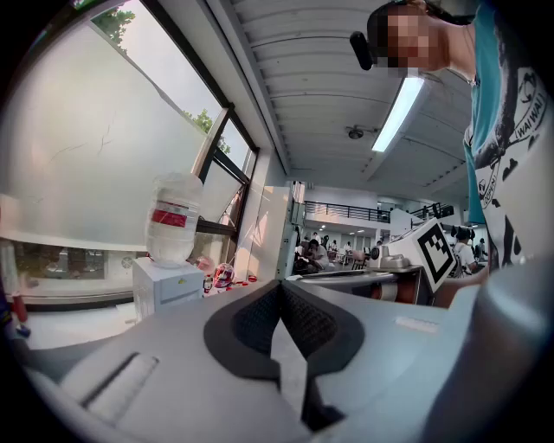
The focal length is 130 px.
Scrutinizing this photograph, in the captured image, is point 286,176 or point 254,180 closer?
point 254,180

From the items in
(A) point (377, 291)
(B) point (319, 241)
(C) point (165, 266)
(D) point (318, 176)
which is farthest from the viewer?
(B) point (319, 241)

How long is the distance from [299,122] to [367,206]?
17.431 feet

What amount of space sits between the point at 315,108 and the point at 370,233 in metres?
5.901

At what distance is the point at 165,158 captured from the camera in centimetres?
81.2

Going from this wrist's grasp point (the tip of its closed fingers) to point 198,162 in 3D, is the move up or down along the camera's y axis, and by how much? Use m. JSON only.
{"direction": "up", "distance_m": 0.625}

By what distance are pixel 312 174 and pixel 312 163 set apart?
1.306 ft

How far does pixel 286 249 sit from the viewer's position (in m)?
2.101

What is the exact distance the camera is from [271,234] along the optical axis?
1806mm

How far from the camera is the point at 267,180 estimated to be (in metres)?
2.102

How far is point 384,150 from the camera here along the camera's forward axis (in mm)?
1432

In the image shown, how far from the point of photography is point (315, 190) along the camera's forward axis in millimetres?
5998

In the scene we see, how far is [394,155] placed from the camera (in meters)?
1.820

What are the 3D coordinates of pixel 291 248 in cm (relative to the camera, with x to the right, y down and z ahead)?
(24.3, 56.2, 250.0)

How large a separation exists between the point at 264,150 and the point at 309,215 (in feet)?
13.857

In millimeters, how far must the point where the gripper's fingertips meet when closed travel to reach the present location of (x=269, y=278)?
1757

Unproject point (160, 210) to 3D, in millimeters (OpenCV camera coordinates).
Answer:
(-516, -41, 456)

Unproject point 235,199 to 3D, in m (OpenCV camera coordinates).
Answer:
(-0.671, -0.323, 1.974)

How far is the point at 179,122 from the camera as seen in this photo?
0.818m

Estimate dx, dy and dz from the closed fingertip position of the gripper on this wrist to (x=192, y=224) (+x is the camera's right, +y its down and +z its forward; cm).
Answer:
(-44.0, -3.1, 47.7)

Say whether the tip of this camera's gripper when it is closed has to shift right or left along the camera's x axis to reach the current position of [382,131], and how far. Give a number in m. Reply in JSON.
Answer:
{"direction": "right", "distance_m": 1.266}

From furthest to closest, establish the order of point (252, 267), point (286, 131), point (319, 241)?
point (319, 241) → point (286, 131) → point (252, 267)

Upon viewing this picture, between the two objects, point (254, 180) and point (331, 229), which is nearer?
point (254, 180)

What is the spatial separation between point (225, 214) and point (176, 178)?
4.948 feet

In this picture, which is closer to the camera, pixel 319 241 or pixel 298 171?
pixel 298 171

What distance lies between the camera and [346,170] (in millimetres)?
2770

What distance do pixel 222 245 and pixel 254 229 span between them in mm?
550
